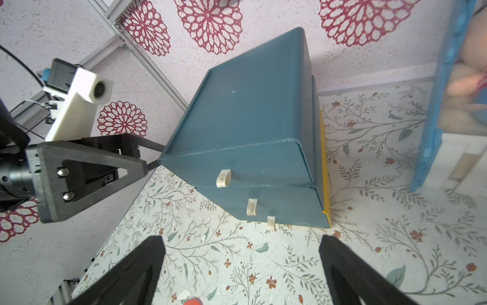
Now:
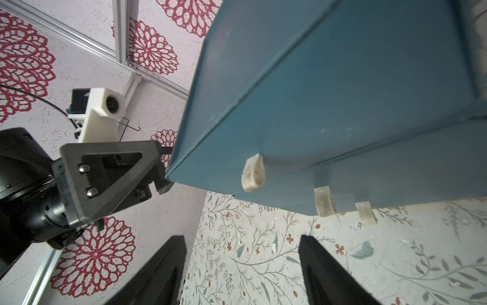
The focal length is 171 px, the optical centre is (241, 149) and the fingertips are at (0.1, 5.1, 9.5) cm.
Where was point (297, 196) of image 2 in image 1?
[237, 201]
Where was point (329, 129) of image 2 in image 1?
[265, 172]
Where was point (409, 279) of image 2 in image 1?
[280, 265]
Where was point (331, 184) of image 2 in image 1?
[259, 199]
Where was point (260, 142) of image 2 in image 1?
[232, 164]
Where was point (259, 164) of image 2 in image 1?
[229, 175]
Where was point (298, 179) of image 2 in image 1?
[242, 190]
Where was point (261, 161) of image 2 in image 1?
[230, 174]
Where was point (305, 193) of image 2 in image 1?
[243, 200]
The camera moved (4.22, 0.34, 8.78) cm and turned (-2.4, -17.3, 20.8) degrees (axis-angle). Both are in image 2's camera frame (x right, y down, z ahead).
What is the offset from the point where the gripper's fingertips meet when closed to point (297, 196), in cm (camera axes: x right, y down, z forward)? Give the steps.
Same point in image 1: (237, 201)
Lens distortion: small, but non-square pixels can throw off triangulation
Depth ≈ 17.6 cm
Right of the camera ≈ 5.8 cm
Down from the camera ≈ 4.5 cm
From the fingertips = (right, down, depth) − fingertips = (5.8, 4.5, 17.6) − (0.1, 5.1, 9.5) = (5.7, -0.6, 8.1) cm
Would closing now pinch that exact spot? no
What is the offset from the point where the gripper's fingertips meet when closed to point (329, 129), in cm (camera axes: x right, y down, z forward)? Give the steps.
Same point in image 1: (265, 172)
Lens distortion: small, but non-square pixels can throw off triangulation
Depth ≈ 7.6 cm
Right of the camera = (x − centre x) × depth ÷ focal length = (329 − 241) × 7.6 ÷ 171 = 3.9 cm
Down from the camera = (y − centre y) × depth ÷ focal length = (129 − 149) × 7.6 ÷ 171 = -0.9 cm
From the fingertips = (right, down, depth) − fingertips = (3.9, -0.9, 7.6) − (0.1, 5.1, 9.5) = (3.8, -6.0, -1.9) cm
Would closing now pinch that exact spot? no
